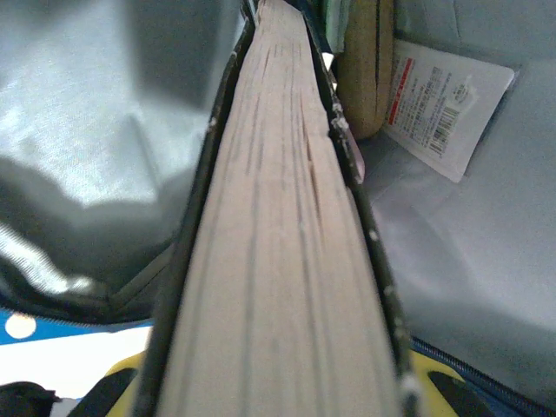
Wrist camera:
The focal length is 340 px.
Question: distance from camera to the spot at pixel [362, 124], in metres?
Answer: 0.297 metres

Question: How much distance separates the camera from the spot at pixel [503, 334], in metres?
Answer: 0.231 metres

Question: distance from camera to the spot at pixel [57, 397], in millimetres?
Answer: 401 millimetres

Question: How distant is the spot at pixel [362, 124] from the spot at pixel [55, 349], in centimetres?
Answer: 69.3 centimetres

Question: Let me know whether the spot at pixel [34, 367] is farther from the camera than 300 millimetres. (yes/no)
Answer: yes

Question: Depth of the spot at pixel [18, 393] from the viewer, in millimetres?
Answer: 385 millimetres

